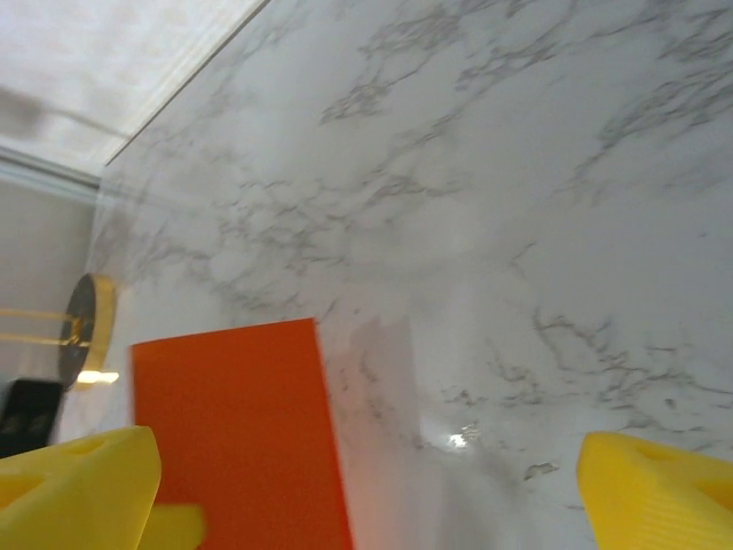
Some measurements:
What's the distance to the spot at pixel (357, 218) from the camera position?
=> 27.8 centimeters
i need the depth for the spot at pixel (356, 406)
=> 25.0 centimeters
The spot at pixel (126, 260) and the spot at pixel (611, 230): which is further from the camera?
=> the spot at pixel (126, 260)
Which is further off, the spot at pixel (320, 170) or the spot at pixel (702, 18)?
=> the spot at pixel (320, 170)
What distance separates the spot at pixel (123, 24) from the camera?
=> 45.2 centimeters
